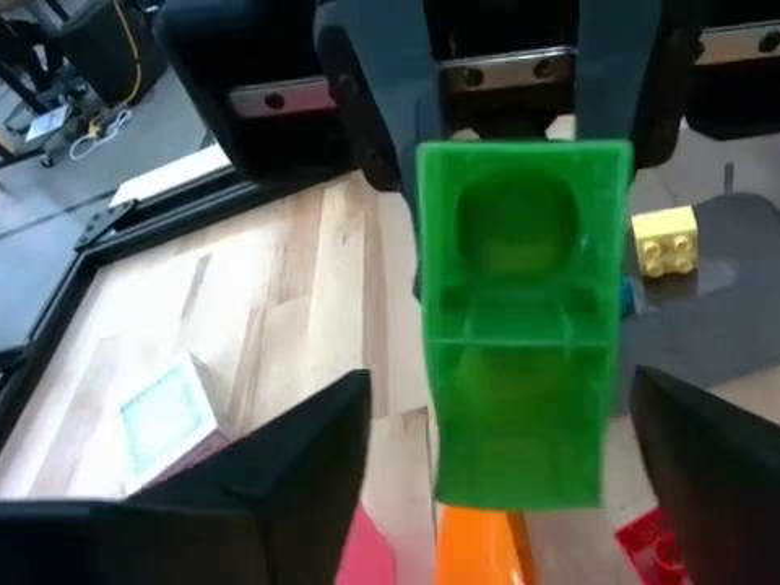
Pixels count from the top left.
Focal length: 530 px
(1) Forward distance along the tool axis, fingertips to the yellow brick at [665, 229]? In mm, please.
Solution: 182 mm
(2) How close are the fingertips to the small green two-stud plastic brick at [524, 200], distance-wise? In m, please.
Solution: 0.04 m
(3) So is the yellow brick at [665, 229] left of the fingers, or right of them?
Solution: right
